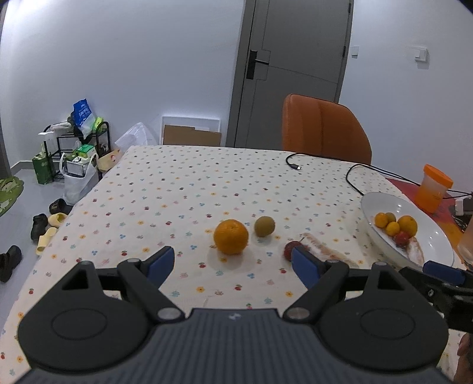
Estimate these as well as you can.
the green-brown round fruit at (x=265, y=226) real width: 2.6 cm
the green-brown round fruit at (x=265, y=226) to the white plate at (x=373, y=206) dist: 22.0 cm
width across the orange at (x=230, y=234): 3.8 cm
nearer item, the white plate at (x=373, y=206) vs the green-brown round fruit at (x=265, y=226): the green-brown round fruit
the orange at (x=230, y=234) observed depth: 23.0 cm
